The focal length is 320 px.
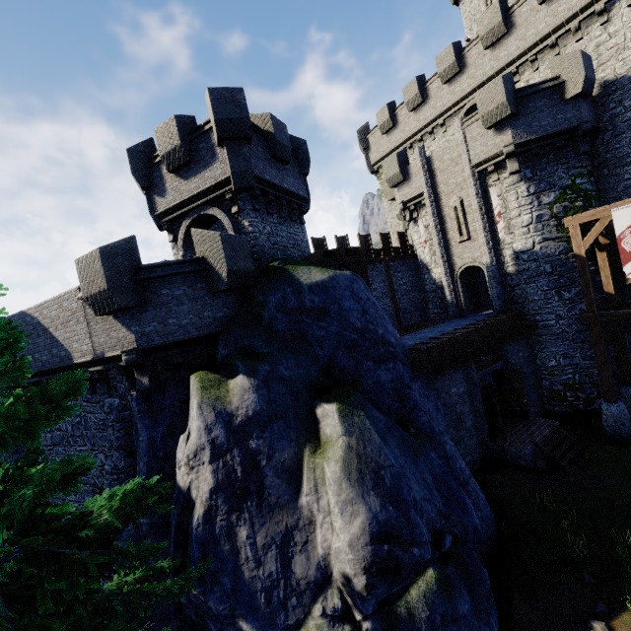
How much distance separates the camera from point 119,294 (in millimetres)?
9211

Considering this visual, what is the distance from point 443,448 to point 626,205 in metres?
11.6

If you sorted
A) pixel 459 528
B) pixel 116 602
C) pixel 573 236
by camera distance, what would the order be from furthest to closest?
1. pixel 573 236
2. pixel 459 528
3. pixel 116 602

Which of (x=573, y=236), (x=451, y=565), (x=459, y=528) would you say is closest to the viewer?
(x=451, y=565)

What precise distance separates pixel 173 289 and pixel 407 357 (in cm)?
881

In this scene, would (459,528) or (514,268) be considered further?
(514,268)

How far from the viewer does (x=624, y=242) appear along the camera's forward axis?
1232 centimetres

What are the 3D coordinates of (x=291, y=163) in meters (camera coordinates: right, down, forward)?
(-1.22, -7.72, 15.98)

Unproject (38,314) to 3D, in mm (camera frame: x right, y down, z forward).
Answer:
(-10642, -57, 12141)

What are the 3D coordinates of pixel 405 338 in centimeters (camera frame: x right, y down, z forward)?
(465, 119, 1625)

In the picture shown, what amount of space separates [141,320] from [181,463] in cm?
448

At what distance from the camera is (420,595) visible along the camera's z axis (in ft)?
22.2

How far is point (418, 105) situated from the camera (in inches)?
939

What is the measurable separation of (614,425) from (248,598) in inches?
628

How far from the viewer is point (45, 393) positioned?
5.29 m

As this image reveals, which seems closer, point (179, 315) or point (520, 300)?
point (179, 315)

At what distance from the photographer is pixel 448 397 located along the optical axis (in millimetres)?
13203

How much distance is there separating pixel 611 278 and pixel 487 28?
16.4 metres

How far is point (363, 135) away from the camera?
94.5 ft

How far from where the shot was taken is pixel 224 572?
7.18m

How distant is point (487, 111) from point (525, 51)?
20.3 ft

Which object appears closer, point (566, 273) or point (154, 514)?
point (154, 514)

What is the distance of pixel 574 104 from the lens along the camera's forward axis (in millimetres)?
15266
